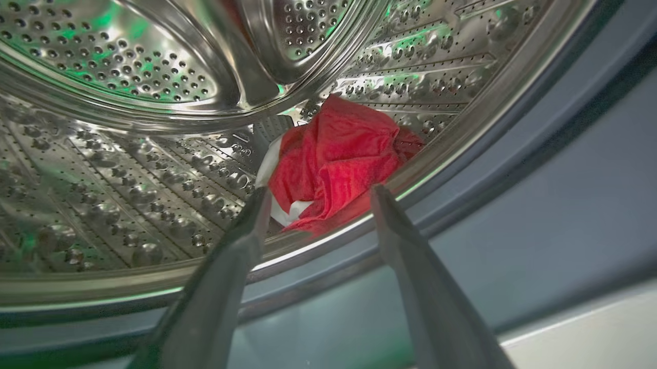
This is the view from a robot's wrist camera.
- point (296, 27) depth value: 35.5 centimeters
